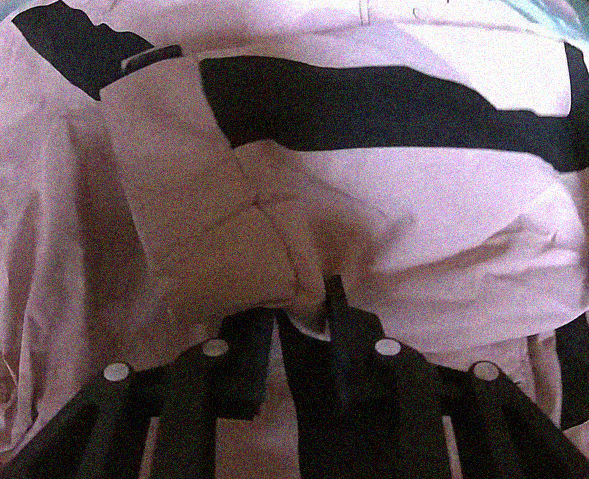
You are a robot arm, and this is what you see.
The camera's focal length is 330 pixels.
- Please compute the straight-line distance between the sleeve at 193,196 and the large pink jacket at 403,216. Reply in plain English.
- The estimated distance from the large pink jacket at 403,216 to the sleeve at 193,196 is 82 millimetres.
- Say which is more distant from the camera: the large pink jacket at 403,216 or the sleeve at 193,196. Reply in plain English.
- Between the large pink jacket at 403,216 and the sleeve at 193,196, the one lying at greater depth is the large pink jacket.
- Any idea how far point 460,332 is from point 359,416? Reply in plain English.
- A straight line from point 460,332 to point 359,416 would be 75 millimetres long.
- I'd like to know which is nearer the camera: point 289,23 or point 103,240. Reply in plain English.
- Looking at point 289,23 and point 103,240, what sits nearer the lens is point 103,240.
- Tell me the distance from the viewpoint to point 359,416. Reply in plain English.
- In this image, the depth of point 359,416 is roughly 68 millimetres.
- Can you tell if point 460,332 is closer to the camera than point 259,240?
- no
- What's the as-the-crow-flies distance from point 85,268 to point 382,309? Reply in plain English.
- Going straight from point 85,268 to point 382,309 covers 115 millimetres.
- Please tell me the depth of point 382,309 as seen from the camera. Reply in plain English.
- Point 382,309 is at a depth of 120 millimetres.
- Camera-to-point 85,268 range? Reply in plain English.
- Along the camera's viewing axis, point 85,268 is 106 millimetres out.
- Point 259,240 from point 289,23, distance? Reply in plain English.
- The straight-line distance between point 259,240 and point 289,23 is 169 millimetres.
